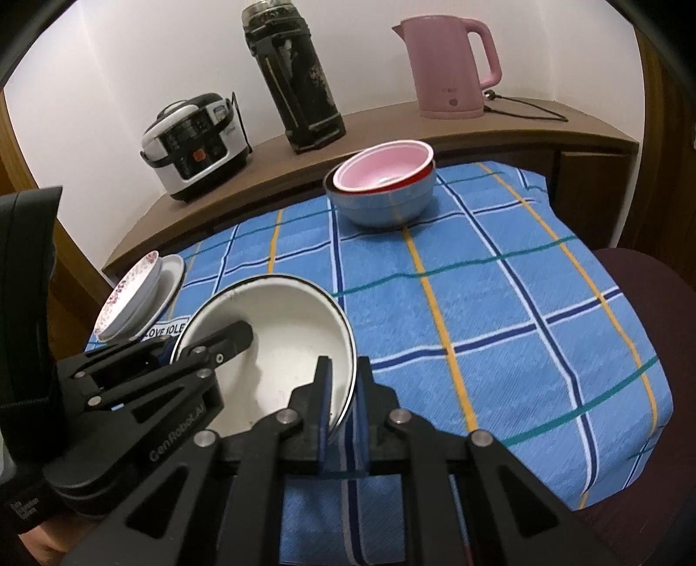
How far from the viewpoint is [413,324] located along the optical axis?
199 millimetres

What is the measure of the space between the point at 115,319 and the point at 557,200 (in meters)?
0.802

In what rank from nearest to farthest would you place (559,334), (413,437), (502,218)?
(413,437), (559,334), (502,218)

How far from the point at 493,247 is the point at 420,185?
0.093 metres

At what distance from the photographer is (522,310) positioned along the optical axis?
0.573ft

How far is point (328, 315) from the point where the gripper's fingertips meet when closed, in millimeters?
29

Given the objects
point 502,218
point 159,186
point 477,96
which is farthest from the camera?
point 159,186

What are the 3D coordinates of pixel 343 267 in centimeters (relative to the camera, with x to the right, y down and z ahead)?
(0.4, -2.9, 26.3)

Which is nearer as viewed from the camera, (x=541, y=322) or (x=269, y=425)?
(x=269, y=425)

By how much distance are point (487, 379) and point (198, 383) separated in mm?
168

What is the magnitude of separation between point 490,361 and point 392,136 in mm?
380

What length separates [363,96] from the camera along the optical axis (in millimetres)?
589

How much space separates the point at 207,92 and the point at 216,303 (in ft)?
2.545

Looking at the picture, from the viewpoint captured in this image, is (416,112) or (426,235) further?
(416,112)

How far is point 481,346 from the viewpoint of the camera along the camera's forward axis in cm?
16.9

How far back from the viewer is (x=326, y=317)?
137mm

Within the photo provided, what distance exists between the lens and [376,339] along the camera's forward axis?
20.1 cm

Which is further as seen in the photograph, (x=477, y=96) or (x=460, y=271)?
(x=477, y=96)

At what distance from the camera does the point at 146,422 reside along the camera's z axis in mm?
61

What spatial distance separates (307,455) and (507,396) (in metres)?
0.139

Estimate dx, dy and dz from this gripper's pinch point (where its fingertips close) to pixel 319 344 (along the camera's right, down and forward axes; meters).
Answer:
(-0.012, -0.010, 0.016)

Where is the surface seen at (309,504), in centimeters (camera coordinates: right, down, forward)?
(-1.9, 13.0, 12.8)

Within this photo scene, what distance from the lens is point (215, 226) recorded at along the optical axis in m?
0.444

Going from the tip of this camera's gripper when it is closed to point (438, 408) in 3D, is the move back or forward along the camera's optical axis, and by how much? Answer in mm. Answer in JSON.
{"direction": "forward", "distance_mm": 21}

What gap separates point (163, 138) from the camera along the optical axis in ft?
1.161

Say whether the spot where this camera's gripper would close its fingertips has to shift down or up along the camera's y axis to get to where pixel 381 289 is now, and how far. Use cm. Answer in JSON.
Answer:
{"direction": "up", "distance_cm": 4.3}

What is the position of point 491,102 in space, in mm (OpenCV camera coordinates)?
(389, -499, 458)
